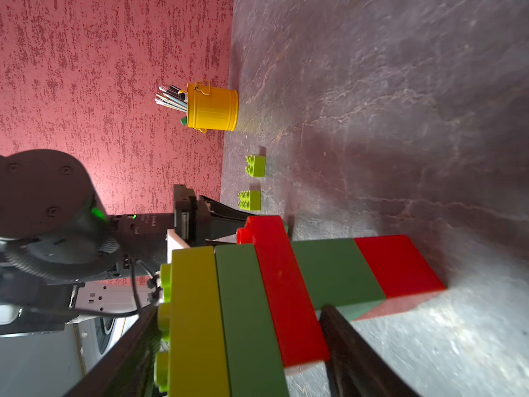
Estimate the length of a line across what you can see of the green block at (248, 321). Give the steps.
Physical size ≈ 1.9 cm
Edges: (223, 324), (271, 319)
Size in pixels = √((271 − 223)² + (324 − 319)²) = 48 px
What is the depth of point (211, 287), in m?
0.091
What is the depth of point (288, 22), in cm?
28.2
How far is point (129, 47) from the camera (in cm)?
61.7
